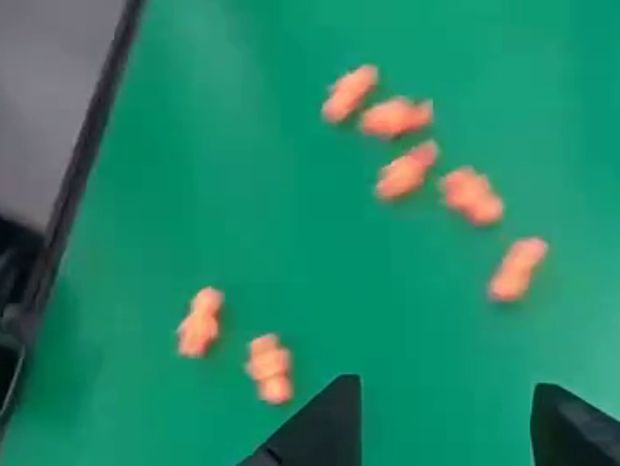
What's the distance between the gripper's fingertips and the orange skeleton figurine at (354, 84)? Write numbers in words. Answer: Twenty-eight centimetres
